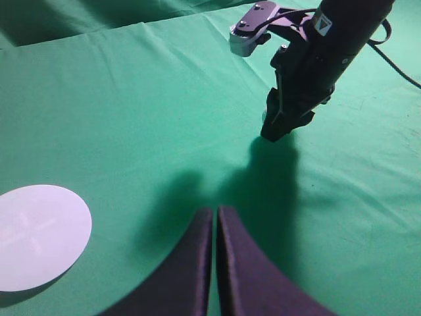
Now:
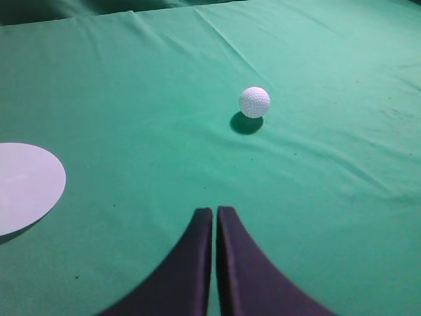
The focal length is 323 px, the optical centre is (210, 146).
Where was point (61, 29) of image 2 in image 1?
[74, 48]
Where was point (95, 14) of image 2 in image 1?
[106, 27]
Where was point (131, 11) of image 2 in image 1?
[142, 22]
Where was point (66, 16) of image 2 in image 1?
[78, 32]
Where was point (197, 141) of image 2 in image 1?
[215, 173]
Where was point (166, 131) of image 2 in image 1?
[183, 164]
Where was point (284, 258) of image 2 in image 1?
hidden
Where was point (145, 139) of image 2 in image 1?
[164, 174]
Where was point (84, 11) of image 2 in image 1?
[94, 24]
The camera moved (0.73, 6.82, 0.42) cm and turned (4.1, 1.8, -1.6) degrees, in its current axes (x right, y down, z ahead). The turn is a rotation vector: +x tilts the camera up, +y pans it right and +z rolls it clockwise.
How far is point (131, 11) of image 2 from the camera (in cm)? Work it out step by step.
Match in image 1: (142, 22)
Lens distortion: small
Corrected for the turn = (142, 22) rotated by (-4.1, -1.8, 1.6) degrees = (136, 45)
Disparity in y = 45 - 11 = 34 px
Pixels from centre = 45 - 146 = -101 px
Depth = (focal length * move down - pixels from centre * move ahead) / disparity = (323 * 6.82 - (-101) * 0.42) / 34 = (2202.86 - (-42.42)) / 34 = 2245.28 / 34 = 66.0 cm
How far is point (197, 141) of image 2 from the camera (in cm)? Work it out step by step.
Match in image 1: (215, 173)
Lens distortion: small
Corrected for the turn = (215, 173) rotated by (-4.1, -1.8, 1.6) degrees = (204, 196)
Disparity in y = 196 - 141 = 55 px
Pixels from centre = 196 - 146 = 50 px
Depth = (focal length * move down - pixels from centre * move ahead) / disparity = (323 * 6.82 - 50 * 0.42) / 55 = (2202.86 - 21) / 55 = 2181.86 / 55 = 39.7 cm
